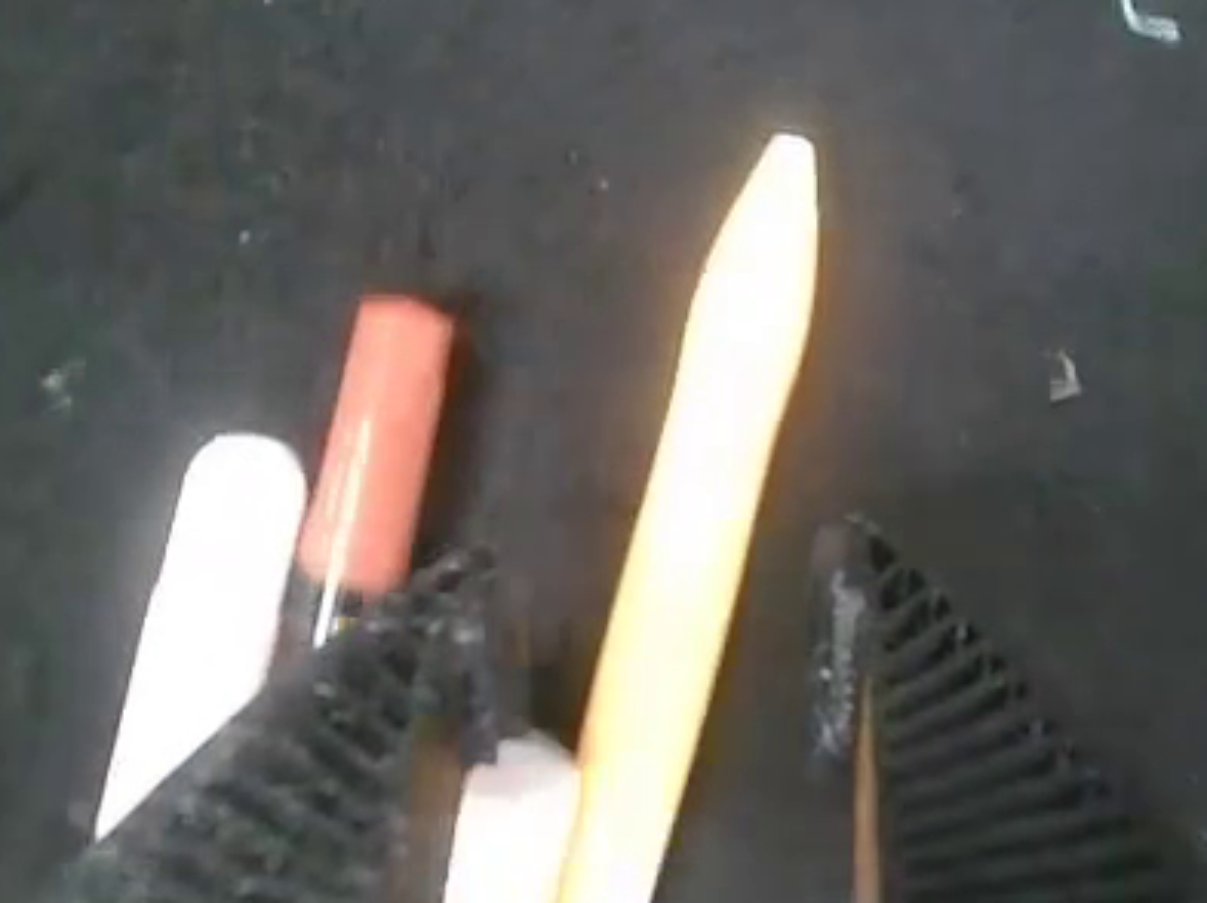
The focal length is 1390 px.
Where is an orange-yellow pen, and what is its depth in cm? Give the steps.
Pixel: (720, 391)
Edges: (607, 638), (720, 665)
Apparent size = sqrt((720 - 607)**2 + (665 - 638)**2) = 116 px
Physical size ~ 1.1 cm
Depth = focal length * physical size / apparent size = 1390 * 1.1 / 116 = 13.2 cm
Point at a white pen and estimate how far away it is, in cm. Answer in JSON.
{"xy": [201, 621], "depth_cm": 12.5}
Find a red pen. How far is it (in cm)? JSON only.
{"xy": [376, 456], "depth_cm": 12.5}
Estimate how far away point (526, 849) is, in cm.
12.5
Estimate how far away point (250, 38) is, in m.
0.128
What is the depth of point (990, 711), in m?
0.106
